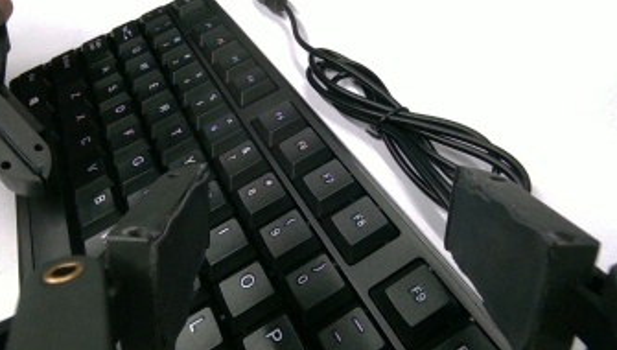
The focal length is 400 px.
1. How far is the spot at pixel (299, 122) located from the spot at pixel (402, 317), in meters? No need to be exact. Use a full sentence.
The direct distance between the spot at pixel (299, 122) and the spot at pixel (402, 317) works out to 0.08m.
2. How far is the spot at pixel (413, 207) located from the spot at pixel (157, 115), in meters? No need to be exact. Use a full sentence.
The direct distance between the spot at pixel (413, 207) and the spot at pixel (157, 115) works out to 0.12m.
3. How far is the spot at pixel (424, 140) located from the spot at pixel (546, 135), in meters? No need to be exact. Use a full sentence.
The direct distance between the spot at pixel (424, 140) and the spot at pixel (546, 135) works out to 0.05m.
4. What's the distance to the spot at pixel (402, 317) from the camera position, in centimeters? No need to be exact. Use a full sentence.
Relative to the camera, the spot at pixel (402, 317) sits at a depth of 11cm.
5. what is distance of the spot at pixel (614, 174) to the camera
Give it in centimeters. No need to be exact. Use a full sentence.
The spot at pixel (614, 174) sits 15cm from the camera.
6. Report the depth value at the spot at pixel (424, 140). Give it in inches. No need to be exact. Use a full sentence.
The camera sees the spot at pixel (424, 140) at a depth of 6in.
